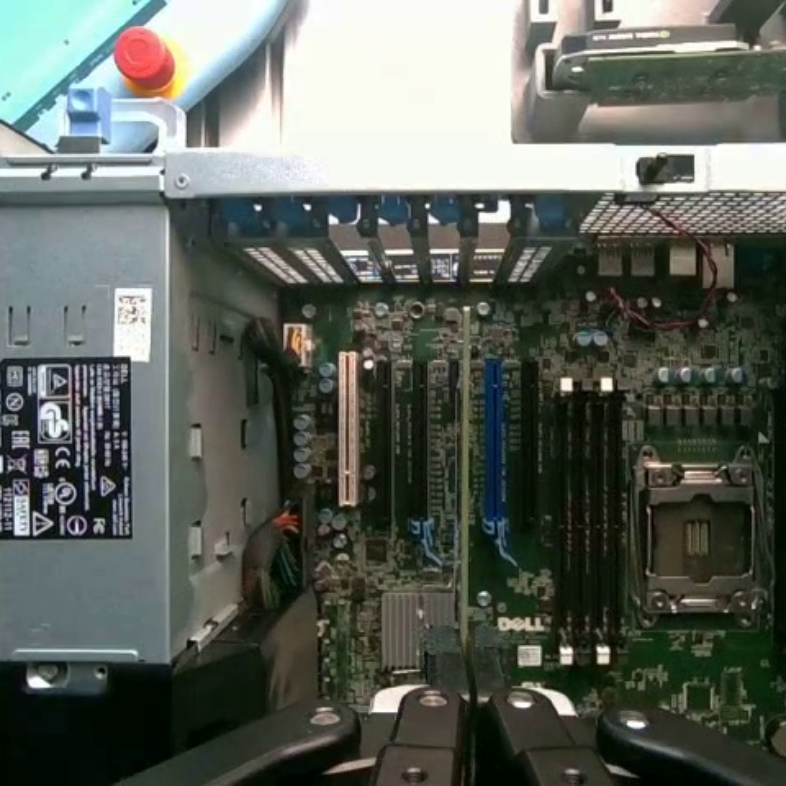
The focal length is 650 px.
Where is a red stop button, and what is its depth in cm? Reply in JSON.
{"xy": [144, 58], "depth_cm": 33.6}
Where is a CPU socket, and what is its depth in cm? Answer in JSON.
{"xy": [693, 523], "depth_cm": 36.4}
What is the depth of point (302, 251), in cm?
28.6
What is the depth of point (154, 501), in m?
0.226
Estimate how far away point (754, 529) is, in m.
0.359
